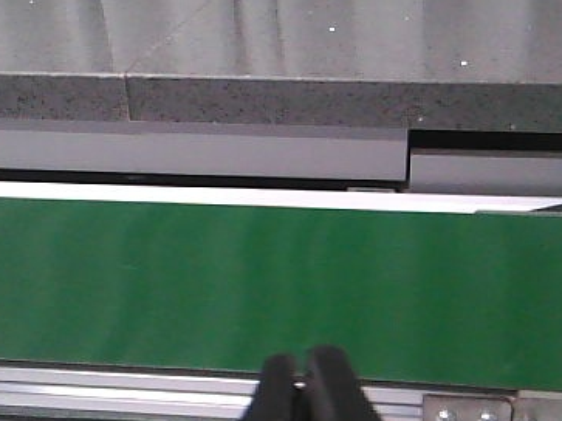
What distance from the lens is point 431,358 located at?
12.19 inches

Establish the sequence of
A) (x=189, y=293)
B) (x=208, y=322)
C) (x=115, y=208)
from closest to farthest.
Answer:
(x=208, y=322)
(x=189, y=293)
(x=115, y=208)

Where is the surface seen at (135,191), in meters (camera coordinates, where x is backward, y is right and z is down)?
(-0.629, -0.120, -0.016)

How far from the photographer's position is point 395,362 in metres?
0.307

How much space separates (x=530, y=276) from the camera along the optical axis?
36.4cm

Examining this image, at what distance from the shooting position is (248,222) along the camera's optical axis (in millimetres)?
420

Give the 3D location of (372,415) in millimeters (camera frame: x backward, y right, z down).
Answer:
(-92, 11, 25)

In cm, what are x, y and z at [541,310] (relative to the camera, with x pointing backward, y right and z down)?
(-33.7, 11.5, 4.4)

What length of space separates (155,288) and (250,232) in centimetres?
6.8

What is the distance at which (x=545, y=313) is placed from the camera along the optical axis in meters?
0.336

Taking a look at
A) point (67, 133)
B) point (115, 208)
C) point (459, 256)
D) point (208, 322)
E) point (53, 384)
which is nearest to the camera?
point (53, 384)

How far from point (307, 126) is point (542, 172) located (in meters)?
0.188

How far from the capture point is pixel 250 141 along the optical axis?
0.610 meters

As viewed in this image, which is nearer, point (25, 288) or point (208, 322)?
point (208, 322)

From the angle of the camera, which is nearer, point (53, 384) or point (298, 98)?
point (53, 384)

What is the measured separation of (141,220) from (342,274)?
0.405 feet

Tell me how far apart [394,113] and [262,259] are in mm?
234

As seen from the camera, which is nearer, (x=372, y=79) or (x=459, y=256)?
(x=459, y=256)

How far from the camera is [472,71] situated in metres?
0.581

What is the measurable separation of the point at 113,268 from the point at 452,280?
166 millimetres

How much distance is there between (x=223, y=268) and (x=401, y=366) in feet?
0.361

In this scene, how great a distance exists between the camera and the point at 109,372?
310 mm

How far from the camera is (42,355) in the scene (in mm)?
319
